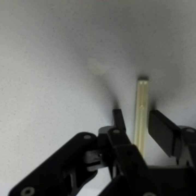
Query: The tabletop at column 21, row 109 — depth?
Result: approx. 6.9 inches
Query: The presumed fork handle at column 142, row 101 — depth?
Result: approx. 6.4 inches
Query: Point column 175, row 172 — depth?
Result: approx. 3.6 inches
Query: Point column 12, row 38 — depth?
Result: approx. 6.4 inches
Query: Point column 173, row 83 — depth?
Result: approx. 6.2 inches
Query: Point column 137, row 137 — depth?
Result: approx. 6.7 inches
